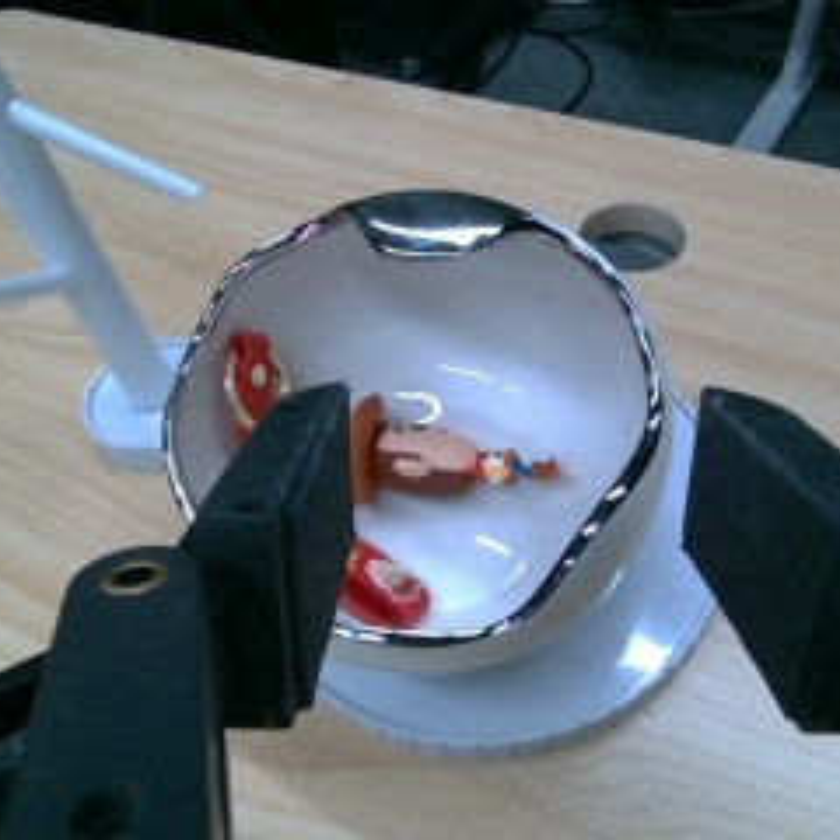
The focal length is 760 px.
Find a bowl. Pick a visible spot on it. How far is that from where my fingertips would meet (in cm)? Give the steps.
Where the fingertips would meet: pixel (520, 464), depth ≈ 11.2 cm
Bowl: pixel (428, 299), depth ≈ 25.1 cm
Forward = object depth - fingertip depth = 25.1 - 11.2 = 13.9 cm
Right of the fingertips ≈ -1.9 cm
Down from the fingertips ≈ -4.6 cm
Straight-line distance = √(forward² + right² + down²) = √(13.9² + (-1.9)² + (-4.6)²) = 14.8 cm
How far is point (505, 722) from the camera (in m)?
0.219
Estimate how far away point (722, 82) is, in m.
1.550
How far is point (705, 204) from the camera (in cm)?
36.7
